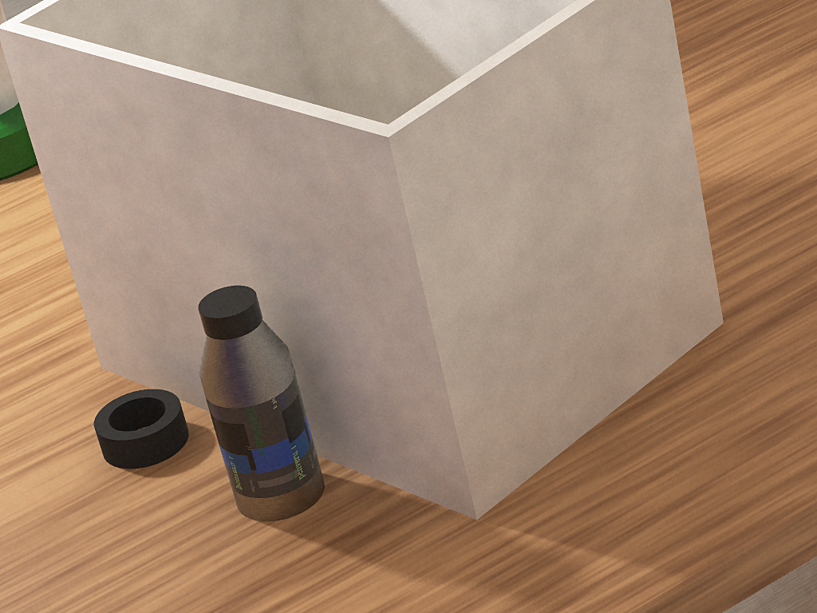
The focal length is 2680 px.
the depth at the bottle at pixel (257, 409)?
Answer: 134 centimeters
the depth at pixel (463, 561)?
Answer: 131 centimeters
the depth at pixel (705, 179)?
Answer: 159 centimeters
the depth at pixel (283, 497)?
Answer: 137 centimeters
the depth at pixel (1, 361)?
Answer: 157 centimeters
the depth at pixel (489, 153)?
Answer: 128 centimeters
camera to pixel (482, 337) distance pls
Answer: 131 centimeters
